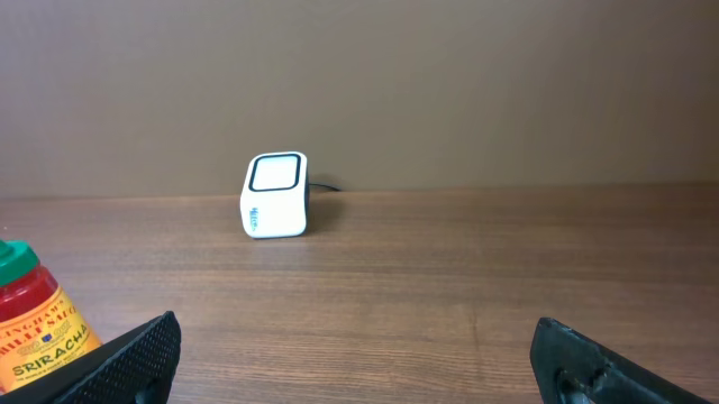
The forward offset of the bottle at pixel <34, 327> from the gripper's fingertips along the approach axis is 9.5 cm.
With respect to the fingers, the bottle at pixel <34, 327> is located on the left.
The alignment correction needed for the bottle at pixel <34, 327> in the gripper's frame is 19.6 cm to the left and 9.0 cm down.
